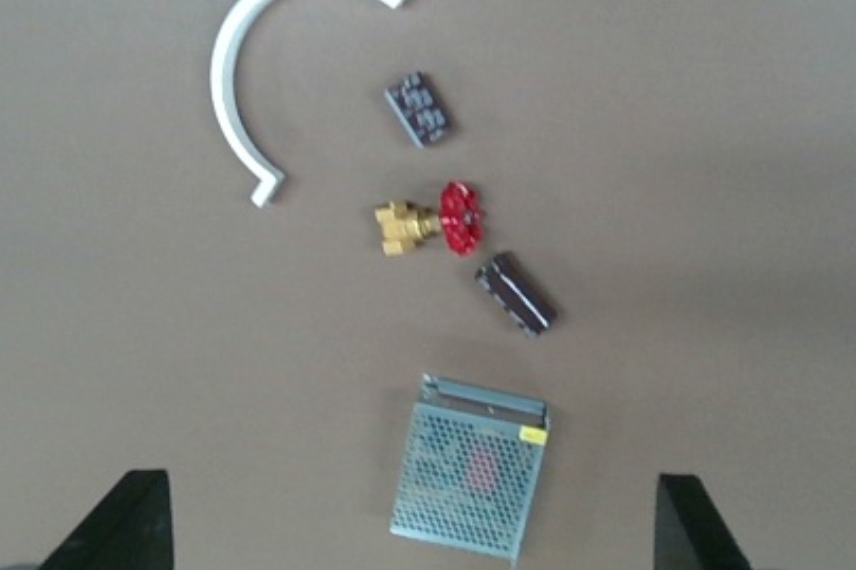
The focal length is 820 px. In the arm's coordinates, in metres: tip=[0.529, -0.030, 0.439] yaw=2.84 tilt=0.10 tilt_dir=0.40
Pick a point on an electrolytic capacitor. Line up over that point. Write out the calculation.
Electrolytic capacitor: at (513, 293)
Going straight down, the gripper lands at: (497, 199)
Offset right in the picture ~ 0.011 m
Offset up in the picture ~ -0.066 m
Picture right, in the arm's axes = (cos(yaw), sin(yaw)) = (cos(2.84), sin(2.84)) = (-0.955, 0.297)
Picture up, in the arm's axes = (-sin(yaw), cos(yaw)) = (-0.297, -0.955)
Move = offset right * picture right + offset up * picture up = 0.011 * (-0.955, 0.297) + (-0.066) * (-0.297, -0.955) = (0.009, 0.066) m
New position = tip + move = (0.529, -0.030) + (0.009, 0.066) = (0.538, 0.036) m
Length of the move = sqrt(0.009**2 + 0.066**2) = 0.067 m
Lined up already (within 0.02 m)? 0.067 >= 0.02, so no
